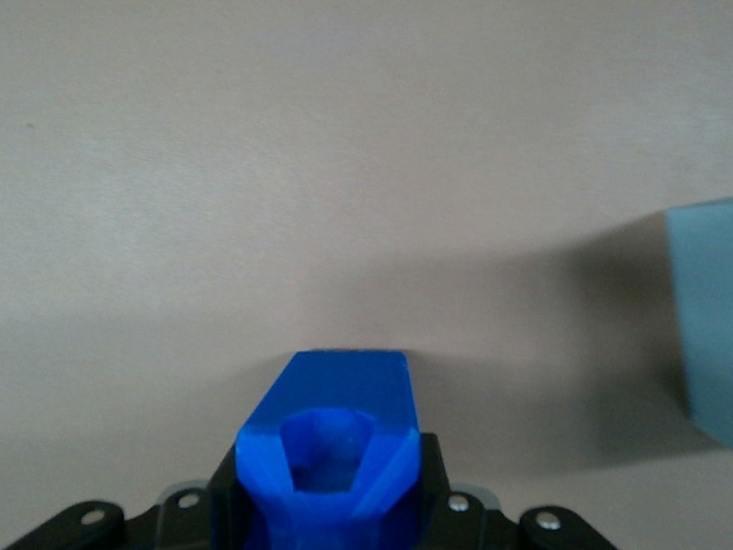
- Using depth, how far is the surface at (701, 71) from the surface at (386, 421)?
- 7.2 inches
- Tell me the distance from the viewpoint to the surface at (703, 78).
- 7.6 inches
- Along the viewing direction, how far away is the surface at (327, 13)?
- 7.8 inches
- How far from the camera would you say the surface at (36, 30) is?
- 8.1 inches
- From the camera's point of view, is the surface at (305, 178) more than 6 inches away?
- yes
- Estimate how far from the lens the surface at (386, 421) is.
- 5.4 inches
